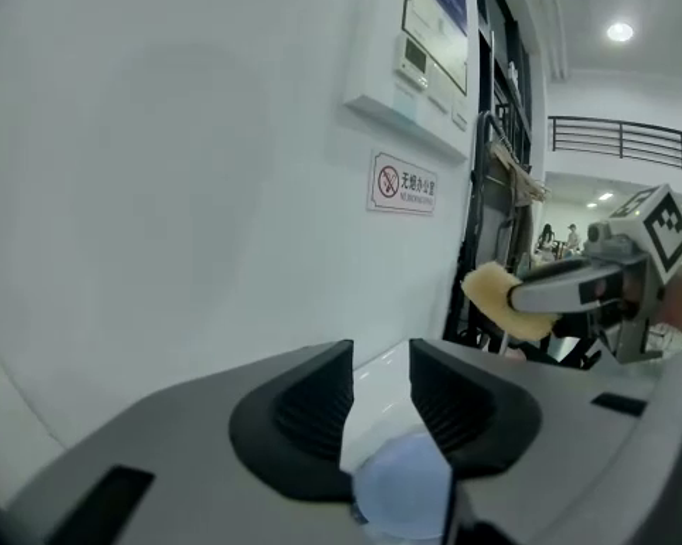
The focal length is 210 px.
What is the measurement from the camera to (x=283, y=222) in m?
0.289

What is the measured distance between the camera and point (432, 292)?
60.4 centimetres

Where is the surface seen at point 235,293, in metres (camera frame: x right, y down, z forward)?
(-0.140, 0.030, 0.279)

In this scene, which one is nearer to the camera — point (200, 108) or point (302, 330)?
point (200, 108)

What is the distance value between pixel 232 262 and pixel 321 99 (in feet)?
0.854

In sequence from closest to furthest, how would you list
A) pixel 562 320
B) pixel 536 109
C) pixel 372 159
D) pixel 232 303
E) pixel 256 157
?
pixel 562 320, pixel 256 157, pixel 232 303, pixel 372 159, pixel 536 109

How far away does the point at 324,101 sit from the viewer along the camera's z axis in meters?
0.255

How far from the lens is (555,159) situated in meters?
2.318

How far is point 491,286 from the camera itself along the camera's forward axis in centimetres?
17.1

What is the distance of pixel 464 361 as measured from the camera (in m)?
0.083

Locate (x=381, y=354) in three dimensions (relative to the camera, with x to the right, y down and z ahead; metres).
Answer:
(0.098, 0.210, 0.527)

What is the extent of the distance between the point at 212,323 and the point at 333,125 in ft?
1.083

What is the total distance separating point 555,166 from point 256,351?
4.803m

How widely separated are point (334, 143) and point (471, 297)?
28.6cm

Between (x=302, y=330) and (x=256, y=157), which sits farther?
(x=302, y=330)

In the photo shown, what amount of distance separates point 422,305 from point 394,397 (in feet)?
0.888

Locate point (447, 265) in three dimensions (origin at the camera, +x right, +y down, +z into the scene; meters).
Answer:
(0.332, -0.016, 0.615)

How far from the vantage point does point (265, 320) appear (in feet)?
1.045

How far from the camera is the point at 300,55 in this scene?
0.205 metres

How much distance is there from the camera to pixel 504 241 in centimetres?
70.9

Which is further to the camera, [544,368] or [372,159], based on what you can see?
[372,159]

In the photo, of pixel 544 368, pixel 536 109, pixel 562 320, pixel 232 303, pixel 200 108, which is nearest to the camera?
pixel 544 368

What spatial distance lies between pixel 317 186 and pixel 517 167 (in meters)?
0.853
